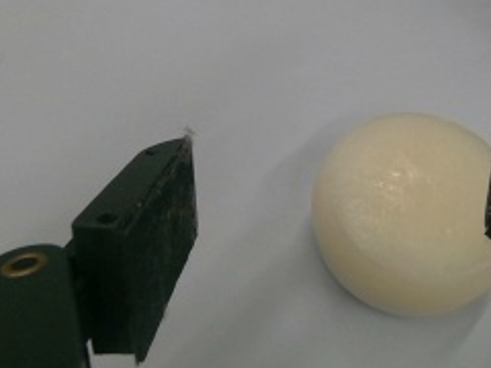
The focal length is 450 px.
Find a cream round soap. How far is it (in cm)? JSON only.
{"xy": [410, 254], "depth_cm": 13.2}
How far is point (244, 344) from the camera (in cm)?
14.4
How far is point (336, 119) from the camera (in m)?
0.199
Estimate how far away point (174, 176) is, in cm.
8.8
